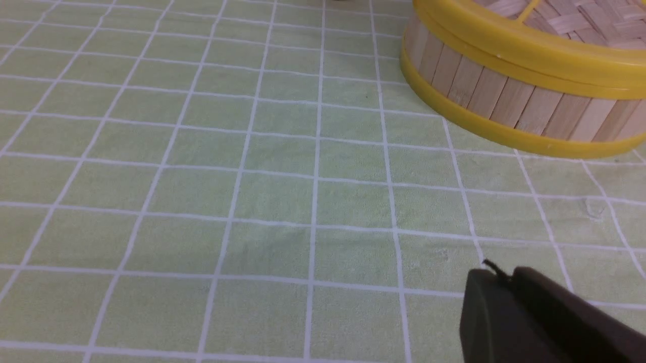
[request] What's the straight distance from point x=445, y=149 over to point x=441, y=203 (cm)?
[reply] Best guess: 5.5 centimetres.
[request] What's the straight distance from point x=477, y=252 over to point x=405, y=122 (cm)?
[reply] Best guess: 12.2 centimetres.
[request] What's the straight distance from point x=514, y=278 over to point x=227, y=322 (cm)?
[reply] Best guess: 15.0 centimetres.
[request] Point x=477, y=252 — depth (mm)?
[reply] The camera is 266 millimetres from point x=477, y=252.
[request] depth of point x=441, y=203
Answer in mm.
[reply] It's 290 millimetres away.
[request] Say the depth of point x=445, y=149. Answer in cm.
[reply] About 32.8 centimetres from the camera.
